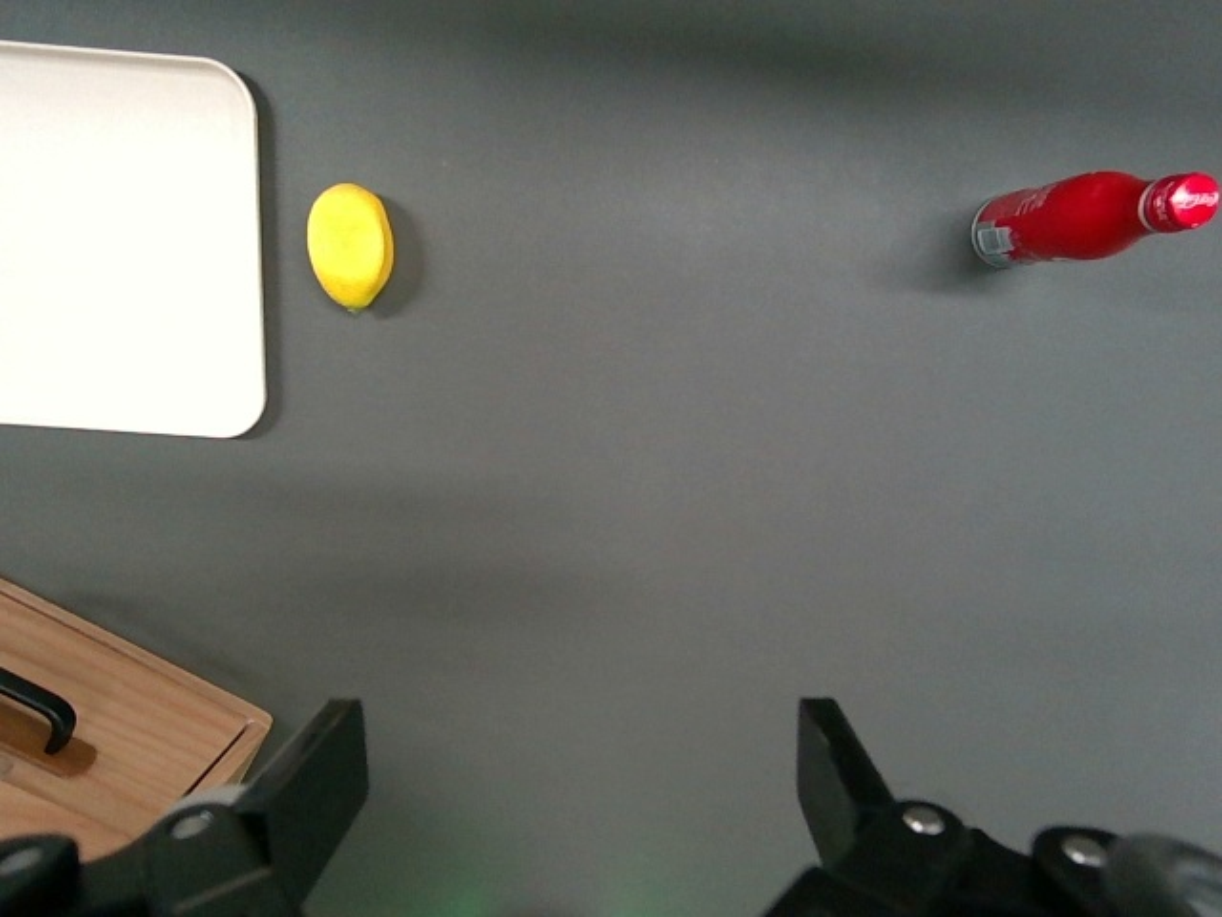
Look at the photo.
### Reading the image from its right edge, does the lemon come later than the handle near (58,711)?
no

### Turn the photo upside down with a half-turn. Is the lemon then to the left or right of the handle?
left

